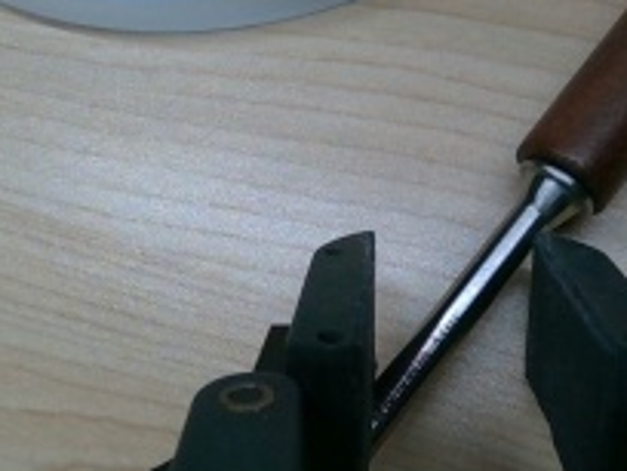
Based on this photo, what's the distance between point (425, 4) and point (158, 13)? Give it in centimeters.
approx 5.3 cm
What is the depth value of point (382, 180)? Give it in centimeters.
Around 12.3 cm.
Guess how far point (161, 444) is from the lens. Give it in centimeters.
Point (161, 444) sits about 12.0 cm away.
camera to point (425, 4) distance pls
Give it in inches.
Its depth is about 5.1 in.
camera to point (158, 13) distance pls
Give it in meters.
It's about 0.137 m away.
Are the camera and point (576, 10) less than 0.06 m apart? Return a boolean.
False
